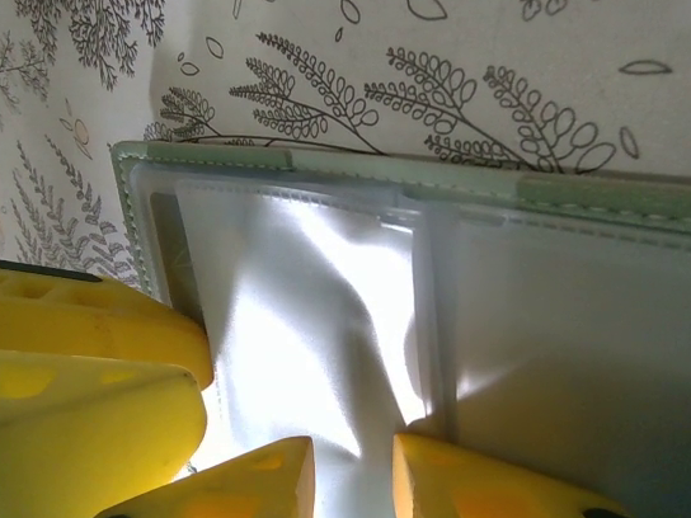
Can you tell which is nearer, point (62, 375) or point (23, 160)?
point (62, 375)

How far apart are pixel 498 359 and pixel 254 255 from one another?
0.174ft

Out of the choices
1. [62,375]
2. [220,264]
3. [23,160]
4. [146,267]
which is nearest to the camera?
[62,375]

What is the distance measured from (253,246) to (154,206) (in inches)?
1.48

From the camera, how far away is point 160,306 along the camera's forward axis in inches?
4.75

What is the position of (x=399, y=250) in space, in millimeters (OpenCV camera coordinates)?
(8, -1, 78)

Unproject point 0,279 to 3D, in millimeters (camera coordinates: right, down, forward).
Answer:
(-81, 5, 116)

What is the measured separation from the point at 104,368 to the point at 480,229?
2.62 inches

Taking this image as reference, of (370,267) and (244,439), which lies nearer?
(370,267)

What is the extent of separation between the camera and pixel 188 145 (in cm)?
11.2

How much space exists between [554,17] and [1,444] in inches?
3.47

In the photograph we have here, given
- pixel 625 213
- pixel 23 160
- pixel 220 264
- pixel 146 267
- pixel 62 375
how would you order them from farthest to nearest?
pixel 23 160, pixel 146 267, pixel 220 264, pixel 62 375, pixel 625 213

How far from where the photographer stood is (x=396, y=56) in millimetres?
73

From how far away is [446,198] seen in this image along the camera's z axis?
0.233 feet

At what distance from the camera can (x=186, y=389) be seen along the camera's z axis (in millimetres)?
89

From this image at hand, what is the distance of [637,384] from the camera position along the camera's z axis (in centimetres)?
6.1

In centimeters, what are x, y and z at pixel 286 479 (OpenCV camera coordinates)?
(-0.9, 3.2, 7.2)

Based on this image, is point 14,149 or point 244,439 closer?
point 244,439

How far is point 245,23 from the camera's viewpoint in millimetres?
91

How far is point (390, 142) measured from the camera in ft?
0.257

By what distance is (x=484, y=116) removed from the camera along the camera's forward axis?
67mm

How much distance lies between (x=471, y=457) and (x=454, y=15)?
6.5 cm

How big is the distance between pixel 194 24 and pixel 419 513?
0.097 meters
